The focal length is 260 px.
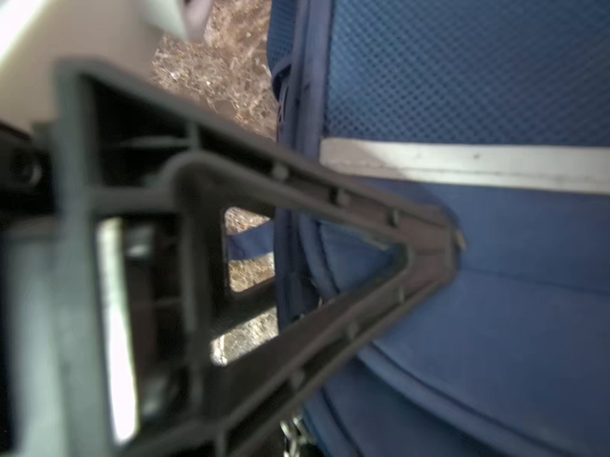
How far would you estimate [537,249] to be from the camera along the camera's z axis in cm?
6.4

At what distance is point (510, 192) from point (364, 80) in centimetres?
4.6

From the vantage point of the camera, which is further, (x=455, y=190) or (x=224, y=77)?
(x=224, y=77)

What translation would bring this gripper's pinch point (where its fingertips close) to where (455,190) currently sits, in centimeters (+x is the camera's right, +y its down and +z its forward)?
(4.6, -6.0, -2.5)

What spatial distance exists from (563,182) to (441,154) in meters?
0.026

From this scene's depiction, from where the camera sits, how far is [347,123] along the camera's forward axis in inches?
2.98

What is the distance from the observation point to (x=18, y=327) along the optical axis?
40 mm

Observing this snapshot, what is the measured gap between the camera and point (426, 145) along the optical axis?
70 millimetres

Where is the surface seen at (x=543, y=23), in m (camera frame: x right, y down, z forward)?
(0.057, -0.046, 0.066)

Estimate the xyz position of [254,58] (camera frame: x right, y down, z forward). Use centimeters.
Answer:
(-4.9, -15.4, 24.6)

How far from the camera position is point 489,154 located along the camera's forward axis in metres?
0.067

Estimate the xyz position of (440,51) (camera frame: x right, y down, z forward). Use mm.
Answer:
(35, -44, 70)

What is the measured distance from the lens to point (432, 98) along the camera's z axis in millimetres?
70

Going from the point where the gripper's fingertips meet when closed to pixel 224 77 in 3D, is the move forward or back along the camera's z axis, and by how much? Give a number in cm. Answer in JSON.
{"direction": "forward", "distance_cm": 16.1}

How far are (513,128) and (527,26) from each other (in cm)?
2.4

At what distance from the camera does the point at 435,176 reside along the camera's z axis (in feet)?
0.230

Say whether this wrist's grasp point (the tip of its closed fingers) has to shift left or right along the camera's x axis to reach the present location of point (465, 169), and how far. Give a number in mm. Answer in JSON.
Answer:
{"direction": "right", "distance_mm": 48}

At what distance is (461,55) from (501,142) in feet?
0.077

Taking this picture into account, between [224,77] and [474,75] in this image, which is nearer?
[474,75]

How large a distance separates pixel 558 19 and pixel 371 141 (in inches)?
1.91

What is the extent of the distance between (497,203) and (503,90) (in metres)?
0.026

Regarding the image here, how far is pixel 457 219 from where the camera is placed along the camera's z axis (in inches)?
2.73

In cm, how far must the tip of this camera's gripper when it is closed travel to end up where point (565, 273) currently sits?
8.4

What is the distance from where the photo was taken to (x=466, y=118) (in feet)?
0.223

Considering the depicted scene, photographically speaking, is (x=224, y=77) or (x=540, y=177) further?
(x=224, y=77)
